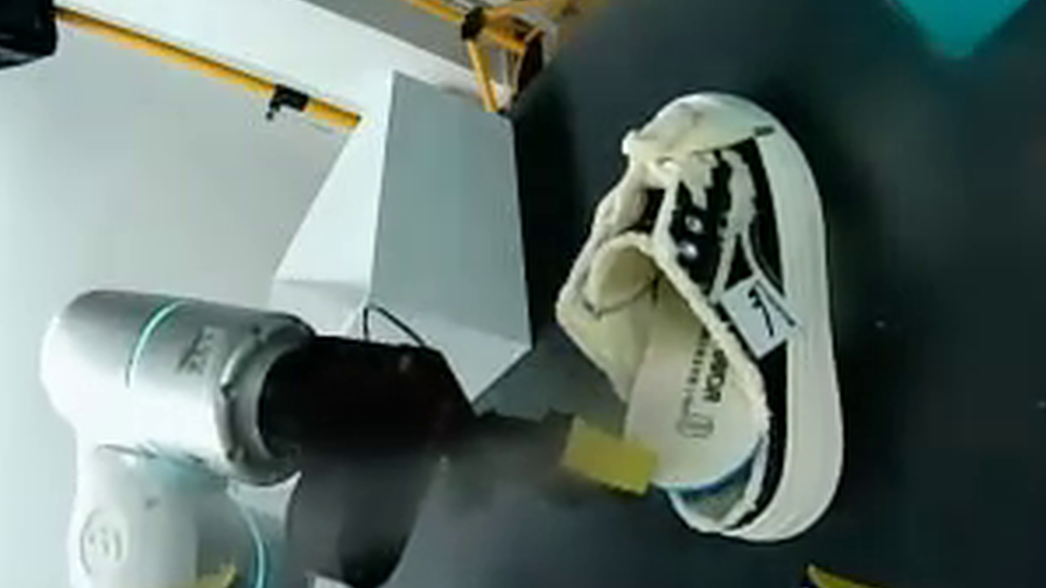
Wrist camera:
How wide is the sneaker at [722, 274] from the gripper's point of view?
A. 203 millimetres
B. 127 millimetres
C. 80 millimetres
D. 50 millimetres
B
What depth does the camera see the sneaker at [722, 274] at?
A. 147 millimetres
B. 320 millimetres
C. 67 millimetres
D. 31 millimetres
B
